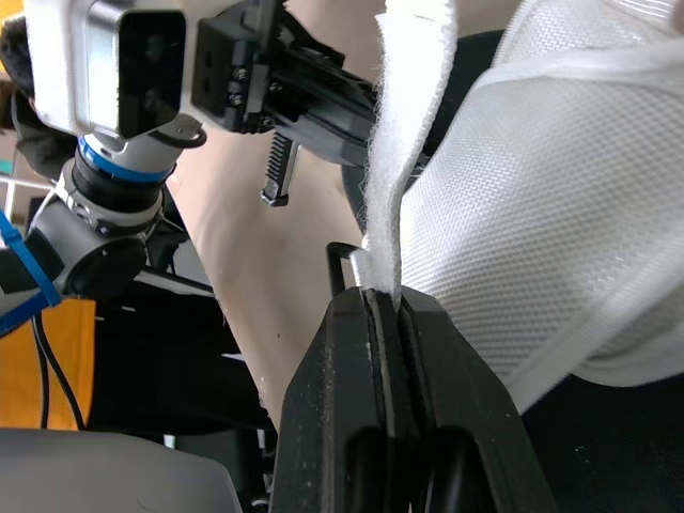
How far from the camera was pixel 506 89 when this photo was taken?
0.127 meters

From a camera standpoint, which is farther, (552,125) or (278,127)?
(278,127)

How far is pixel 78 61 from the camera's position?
13.2 cm

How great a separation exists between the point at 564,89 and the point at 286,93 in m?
0.100

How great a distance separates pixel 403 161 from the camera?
2.86 inches

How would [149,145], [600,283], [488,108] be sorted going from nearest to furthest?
[600,283] → [488,108] → [149,145]

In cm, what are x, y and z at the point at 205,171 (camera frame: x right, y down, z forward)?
(-13.8, -8.5, 42.1)

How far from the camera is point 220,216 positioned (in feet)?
1.248

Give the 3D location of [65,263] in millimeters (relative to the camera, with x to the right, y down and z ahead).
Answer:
(-187, 5, 280)

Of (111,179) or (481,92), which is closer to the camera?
(481,92)

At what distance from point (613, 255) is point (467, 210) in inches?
1.58

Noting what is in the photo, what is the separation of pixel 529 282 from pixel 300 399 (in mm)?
61

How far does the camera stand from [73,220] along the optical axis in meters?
0.275

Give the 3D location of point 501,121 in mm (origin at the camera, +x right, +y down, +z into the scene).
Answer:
(47, -40, 122)

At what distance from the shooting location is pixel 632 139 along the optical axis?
3.57 inches

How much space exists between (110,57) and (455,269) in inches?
4.90

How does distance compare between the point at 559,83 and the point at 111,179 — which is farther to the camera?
the point at 111,179

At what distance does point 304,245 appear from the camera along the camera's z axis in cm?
27.9

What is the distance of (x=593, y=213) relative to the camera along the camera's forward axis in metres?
0.090

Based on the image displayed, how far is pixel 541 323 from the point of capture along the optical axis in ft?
0.298

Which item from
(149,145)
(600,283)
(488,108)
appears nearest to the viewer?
(600,283)

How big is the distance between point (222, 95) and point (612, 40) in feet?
0.422
